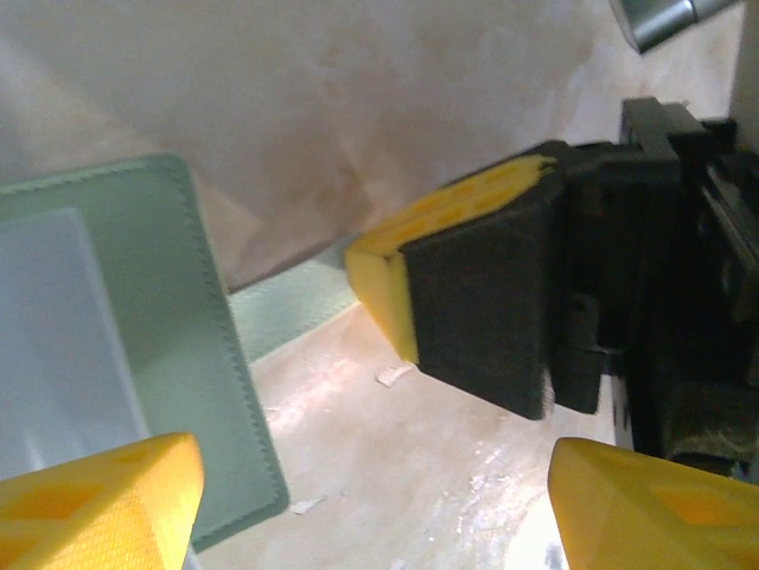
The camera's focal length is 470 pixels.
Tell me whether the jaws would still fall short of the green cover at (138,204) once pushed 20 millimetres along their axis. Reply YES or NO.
YES
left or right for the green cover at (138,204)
left
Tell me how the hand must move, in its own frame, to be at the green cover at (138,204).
left 61 millimetres / up 39 millimetres / forward 46 millimetres
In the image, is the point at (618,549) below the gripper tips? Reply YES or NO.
YES
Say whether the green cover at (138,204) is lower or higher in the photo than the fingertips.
higher
